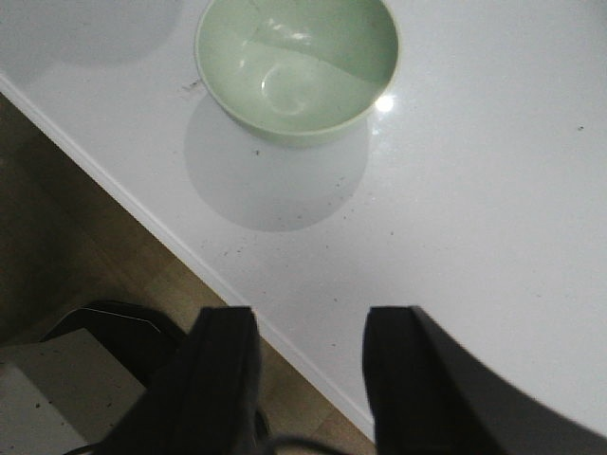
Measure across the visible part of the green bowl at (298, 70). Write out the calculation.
True span ≈ 12.0 cm
Edge pixels: (200, 72), (394, 72)
Span in pixels = 394 - 200 = 194 px
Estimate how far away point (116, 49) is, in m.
0.372
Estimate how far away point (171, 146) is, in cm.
34.7
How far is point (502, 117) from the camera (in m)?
0.362
